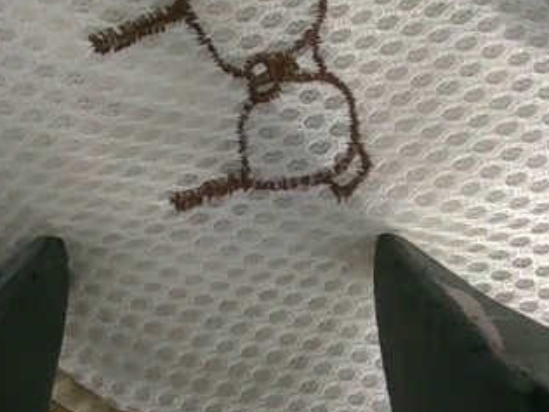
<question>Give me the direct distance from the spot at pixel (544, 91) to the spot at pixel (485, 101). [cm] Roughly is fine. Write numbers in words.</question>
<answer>One centimetre</answer>
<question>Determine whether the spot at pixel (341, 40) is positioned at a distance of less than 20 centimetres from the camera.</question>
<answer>Yep</answer>
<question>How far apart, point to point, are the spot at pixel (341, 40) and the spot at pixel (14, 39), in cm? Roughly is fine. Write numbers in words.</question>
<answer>Six centimetres</answer>
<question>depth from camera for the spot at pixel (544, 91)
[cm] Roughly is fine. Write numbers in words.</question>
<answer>Fourteen centimetres</answer>
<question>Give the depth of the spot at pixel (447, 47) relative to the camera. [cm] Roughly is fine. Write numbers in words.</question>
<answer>Fourteen centimetres</answer>
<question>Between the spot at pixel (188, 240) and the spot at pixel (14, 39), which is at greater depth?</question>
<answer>The spot at pixel (188, 240)</answer>
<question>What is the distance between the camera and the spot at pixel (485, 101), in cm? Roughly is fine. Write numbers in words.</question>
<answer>Fourteen centimetres</answer>
